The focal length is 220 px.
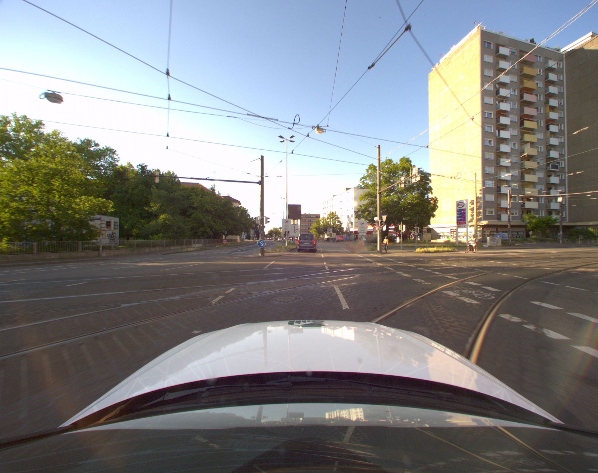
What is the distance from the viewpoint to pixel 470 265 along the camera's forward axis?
12.3 m

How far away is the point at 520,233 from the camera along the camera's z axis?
46.2 m

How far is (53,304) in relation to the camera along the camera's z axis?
534cm

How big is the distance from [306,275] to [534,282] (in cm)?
793

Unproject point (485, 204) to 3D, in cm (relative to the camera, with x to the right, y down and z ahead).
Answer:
(3585, -589, 4392)

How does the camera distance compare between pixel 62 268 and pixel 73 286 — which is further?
pixel 62 268

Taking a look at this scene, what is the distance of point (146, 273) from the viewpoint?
998cm

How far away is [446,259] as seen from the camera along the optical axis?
52.2 ft

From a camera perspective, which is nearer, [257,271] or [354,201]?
[257,271]

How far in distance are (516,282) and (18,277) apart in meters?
19.2

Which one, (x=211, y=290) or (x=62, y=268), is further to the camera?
(x=62, y=268)

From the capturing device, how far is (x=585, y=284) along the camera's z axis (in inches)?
287

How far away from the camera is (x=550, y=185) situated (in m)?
49.0

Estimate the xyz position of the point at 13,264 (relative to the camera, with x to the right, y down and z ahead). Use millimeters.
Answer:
(-18554, 1848, 14317)

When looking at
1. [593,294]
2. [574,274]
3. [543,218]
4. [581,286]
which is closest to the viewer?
[593,294]

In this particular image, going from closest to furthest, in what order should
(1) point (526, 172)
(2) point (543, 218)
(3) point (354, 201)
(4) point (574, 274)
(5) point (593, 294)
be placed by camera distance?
1. (5) point (593, 294)
2. (4) point (574, 274)
3. (2) point (543, 218)
4. (1) point (526, 172)
5. (3) point (354, 201)

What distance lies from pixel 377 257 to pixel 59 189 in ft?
82.7

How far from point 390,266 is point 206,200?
39650 mm

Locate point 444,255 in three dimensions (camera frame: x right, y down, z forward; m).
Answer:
(12.60, 1.77, 19.88)

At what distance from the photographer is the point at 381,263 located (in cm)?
1345

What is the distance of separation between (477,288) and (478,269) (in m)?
5.17

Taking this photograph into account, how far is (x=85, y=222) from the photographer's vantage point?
60.5 ft

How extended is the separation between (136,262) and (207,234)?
3028cm
